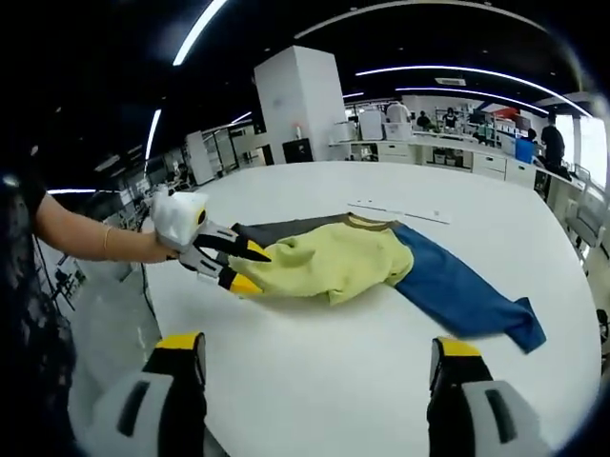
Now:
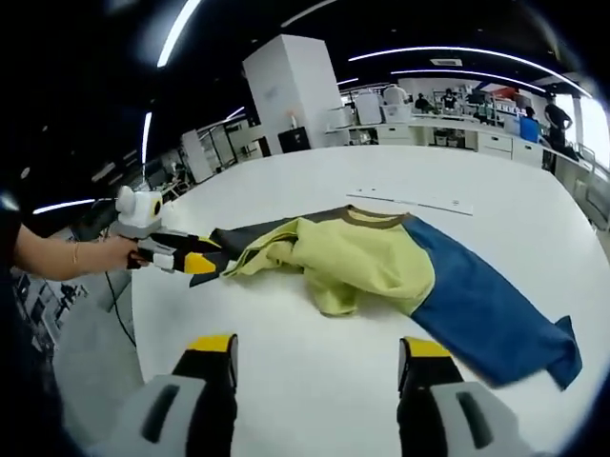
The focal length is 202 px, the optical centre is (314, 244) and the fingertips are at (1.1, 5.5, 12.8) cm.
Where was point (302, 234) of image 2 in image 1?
[311, 233]
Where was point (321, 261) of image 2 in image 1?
[326, 254]
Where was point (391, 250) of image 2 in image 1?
[381, 246]
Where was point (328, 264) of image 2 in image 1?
[331, 256]
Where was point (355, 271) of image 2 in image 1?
[353, 262]
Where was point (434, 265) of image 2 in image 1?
[413, 256]
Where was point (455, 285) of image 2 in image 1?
[428, 269]
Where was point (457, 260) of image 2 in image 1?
[431, 254]
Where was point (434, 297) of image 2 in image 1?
[412, 276]
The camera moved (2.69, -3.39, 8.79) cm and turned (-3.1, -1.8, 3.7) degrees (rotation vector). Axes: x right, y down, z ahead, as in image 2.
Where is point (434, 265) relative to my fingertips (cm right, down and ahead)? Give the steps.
In image 1: (413, 256)
Lens distortion: large, but it has little effect on this depth
Without the rotation = (413, 256) rotated by (3.1, 1.8, -3.7) degrees = (421, 238)
Disparity in y = 238 - 265 = -27 px
Pixels from centre = 238 - 244 = -6 px
Depth = (focal length · move down - pixels from centre · move ahead) / disparity = (202 · (-3.39) - (-6) · 8.79) / (-27) = (-684.78 - (-52.74)) / (-27) = -632.04 / (-27) = 23.4 cm
Right of the camera ≈ 16.0 cm
Down from the camera ≈ 2.7 cm
From the fingertips = (right, down, depth) - fingertips = (16.0, 2.7, 23.4) - (1.1, 5.5, 12.8) = (14.9, -2.8, 10.6) cm
Would the fingertips close on that exact spot? no
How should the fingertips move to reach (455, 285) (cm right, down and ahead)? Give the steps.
In image 1: (428, 269)
Lens distortion: too large to triangulate
Depth by eye ≈ 19.2 cm
Right of the camera ≈ 16.6 cm
Down from the camera ≈ 4.8 cm
From the fingertips = (right, down, depth) - fingertips = (16.6, 4.8, 19.2) - (1.1, 5.5, 12.8) = (15.5, -0.7, 6.4) cm
Would the fingertips close on that exact spot? no
